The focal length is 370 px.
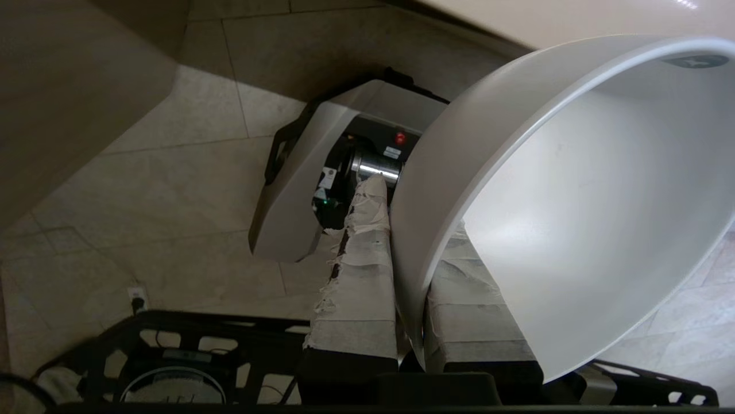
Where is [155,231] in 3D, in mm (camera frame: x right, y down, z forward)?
(-726, 65, 1279)

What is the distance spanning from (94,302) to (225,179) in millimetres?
754

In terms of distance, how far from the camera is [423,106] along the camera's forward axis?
2.981 ft

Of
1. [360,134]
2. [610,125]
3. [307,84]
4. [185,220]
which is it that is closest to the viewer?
[610,125]

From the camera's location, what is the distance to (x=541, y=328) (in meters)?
0.15

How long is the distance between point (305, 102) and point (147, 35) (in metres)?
0.46

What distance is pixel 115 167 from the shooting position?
3.752 feet

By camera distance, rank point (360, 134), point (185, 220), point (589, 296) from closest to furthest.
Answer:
point (589, 296) → point (360, 134) → point (185, 220)

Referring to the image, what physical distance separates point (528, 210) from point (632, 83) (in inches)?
2.30

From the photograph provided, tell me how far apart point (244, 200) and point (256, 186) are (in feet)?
0.23

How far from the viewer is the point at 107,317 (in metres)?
1.45

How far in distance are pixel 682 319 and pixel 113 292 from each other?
2719 mm

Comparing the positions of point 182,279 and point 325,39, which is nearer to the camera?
point 325,39

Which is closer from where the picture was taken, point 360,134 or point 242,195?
point 360,134

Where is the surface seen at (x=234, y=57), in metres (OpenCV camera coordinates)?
(-0.363, -0.426, 1.022)

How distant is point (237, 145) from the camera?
1153mm

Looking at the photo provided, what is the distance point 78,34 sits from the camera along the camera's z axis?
48.6 centimetres

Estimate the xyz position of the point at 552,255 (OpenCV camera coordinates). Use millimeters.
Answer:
(77, 18, 155)

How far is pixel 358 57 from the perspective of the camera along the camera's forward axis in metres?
1.06

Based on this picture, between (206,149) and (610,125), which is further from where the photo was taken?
(206,149)

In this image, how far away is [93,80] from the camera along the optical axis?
1.847 ft

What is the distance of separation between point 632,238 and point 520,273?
1.76 inches

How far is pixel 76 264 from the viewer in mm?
1311
